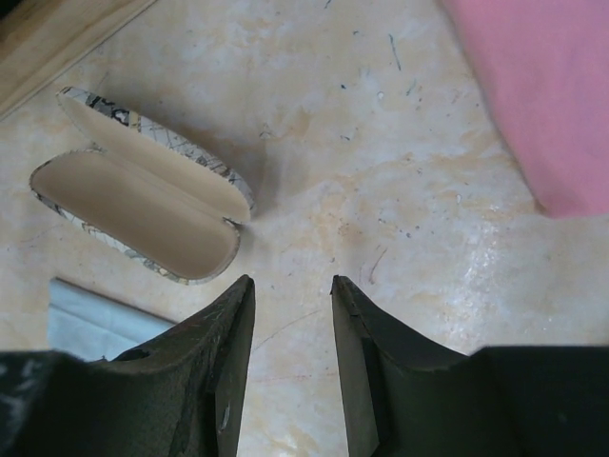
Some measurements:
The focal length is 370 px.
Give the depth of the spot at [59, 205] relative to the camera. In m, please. It's roughly 0.253 m from the lens.
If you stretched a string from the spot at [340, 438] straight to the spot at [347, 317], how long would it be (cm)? Estimated: 22.2 cm.
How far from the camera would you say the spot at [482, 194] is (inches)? Approximately 9.3 in.
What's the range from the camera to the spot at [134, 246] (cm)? The depth is 24.4 cm.
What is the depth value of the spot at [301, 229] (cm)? Approximately 26.9 cm.
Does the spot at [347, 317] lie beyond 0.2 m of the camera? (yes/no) no
